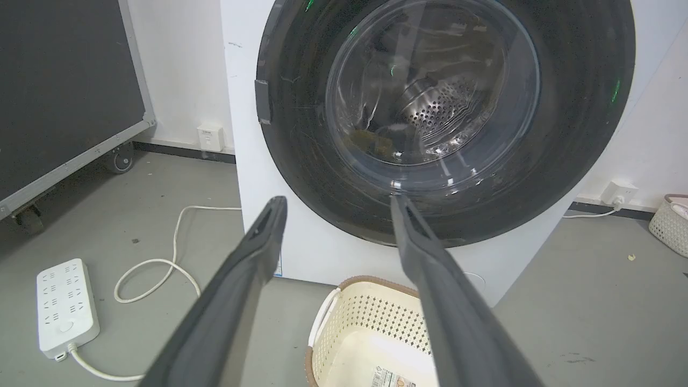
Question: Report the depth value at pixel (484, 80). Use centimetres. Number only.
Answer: 38.8

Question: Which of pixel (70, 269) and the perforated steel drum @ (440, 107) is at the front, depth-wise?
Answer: perforated steel drum @ (440, 107)

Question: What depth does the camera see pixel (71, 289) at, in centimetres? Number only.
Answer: 56.8

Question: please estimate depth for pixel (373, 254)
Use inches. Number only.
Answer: 22.6

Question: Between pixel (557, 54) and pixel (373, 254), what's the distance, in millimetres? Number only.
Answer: 452

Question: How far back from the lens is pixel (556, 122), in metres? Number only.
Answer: 0.348

